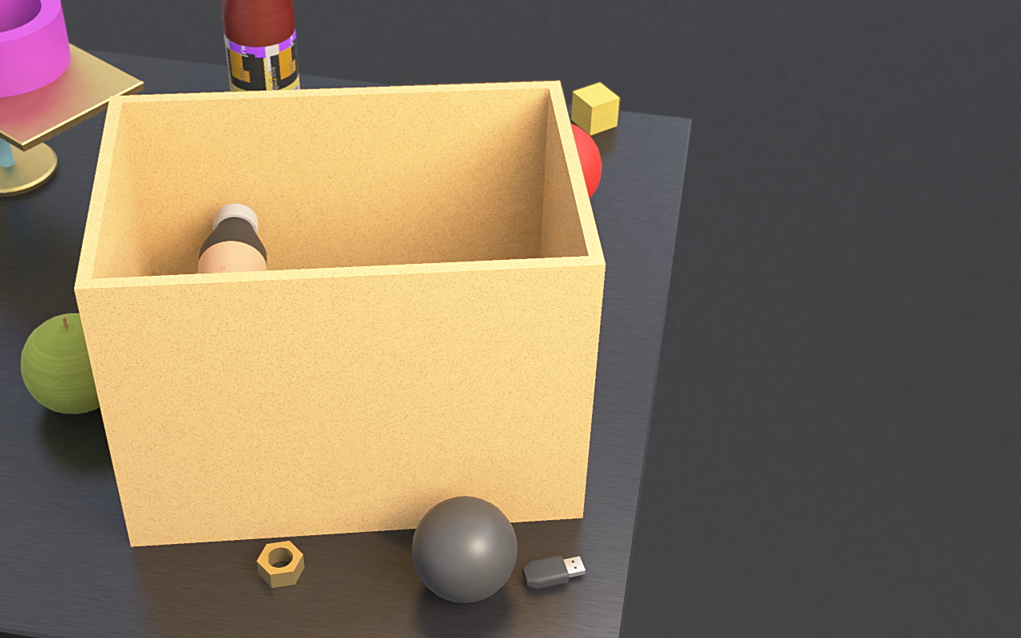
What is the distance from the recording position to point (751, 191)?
8.767 ft

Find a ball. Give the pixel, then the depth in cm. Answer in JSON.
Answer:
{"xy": [464, 549], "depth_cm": 88.5}

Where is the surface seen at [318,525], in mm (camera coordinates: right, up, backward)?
(-127, -136, -960)

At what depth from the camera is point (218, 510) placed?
37.03 inches

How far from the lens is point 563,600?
0.931 meters

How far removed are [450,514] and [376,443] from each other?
0.067m

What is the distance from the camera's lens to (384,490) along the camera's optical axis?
0.945 meters

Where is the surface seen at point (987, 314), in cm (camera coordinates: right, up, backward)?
(79.6, 0.7, -242.4)

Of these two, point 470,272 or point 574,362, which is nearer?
point 470,272

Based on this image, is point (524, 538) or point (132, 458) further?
point (524, 538)

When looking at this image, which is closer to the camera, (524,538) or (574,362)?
(574,362)

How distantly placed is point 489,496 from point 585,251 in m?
0.195

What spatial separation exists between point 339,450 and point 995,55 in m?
2.513

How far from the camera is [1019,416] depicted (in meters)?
2.241

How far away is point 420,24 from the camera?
3.099 meters

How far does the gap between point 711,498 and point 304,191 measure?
1214 millimetres

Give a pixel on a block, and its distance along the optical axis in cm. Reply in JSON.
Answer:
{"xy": [595, 108], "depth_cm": 131.9}

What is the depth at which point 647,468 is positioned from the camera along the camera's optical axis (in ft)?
7.010

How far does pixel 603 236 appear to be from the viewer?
1.221 meters
